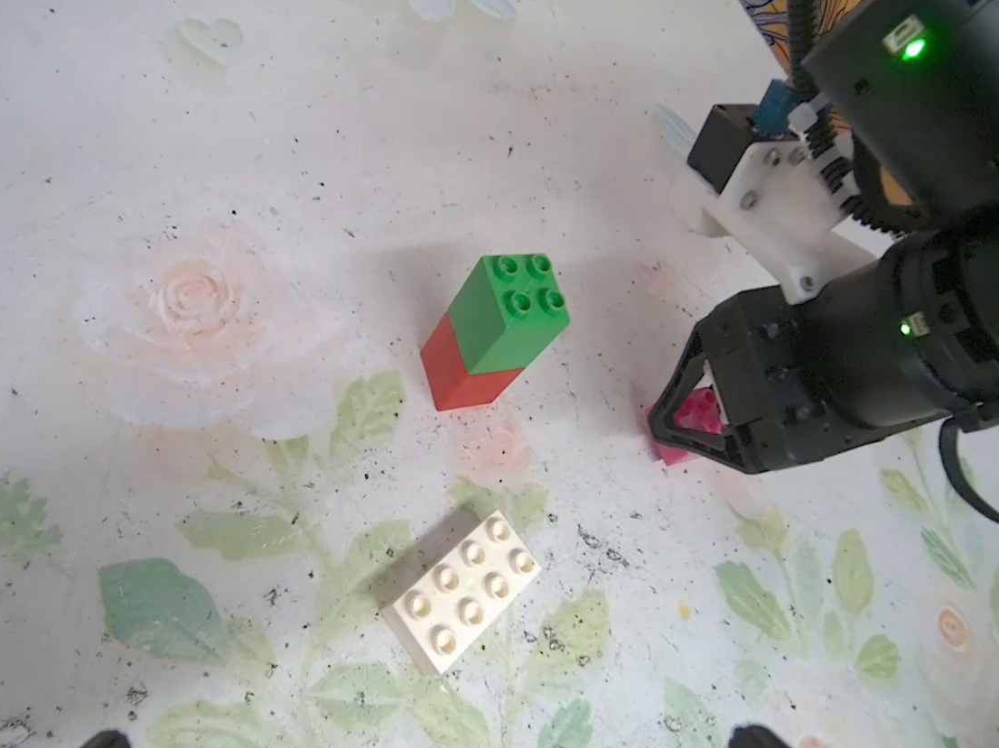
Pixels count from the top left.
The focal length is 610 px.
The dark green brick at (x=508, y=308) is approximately 0.048 m in width.
